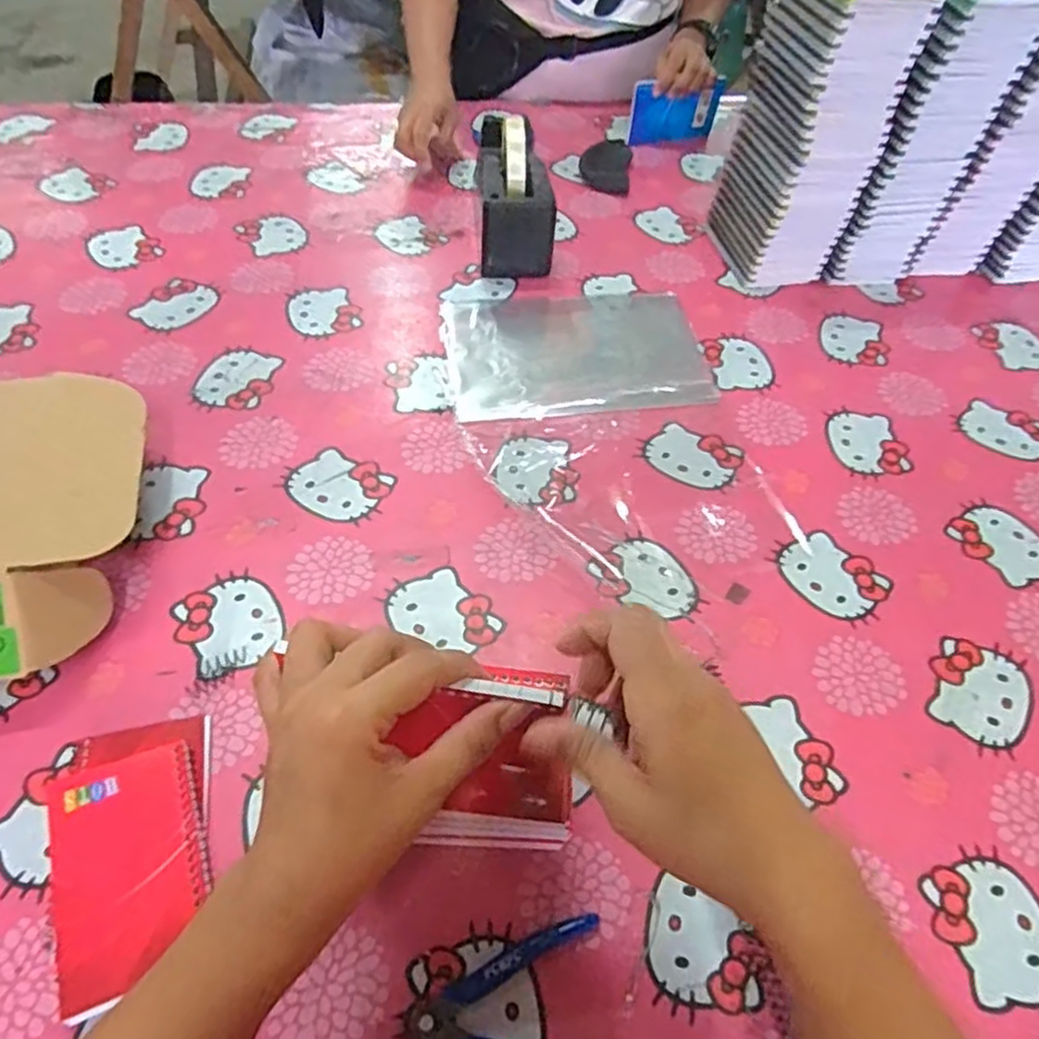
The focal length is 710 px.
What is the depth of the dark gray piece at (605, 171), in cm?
95.1
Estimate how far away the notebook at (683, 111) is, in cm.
99.4
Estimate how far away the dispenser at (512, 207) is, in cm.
81.6
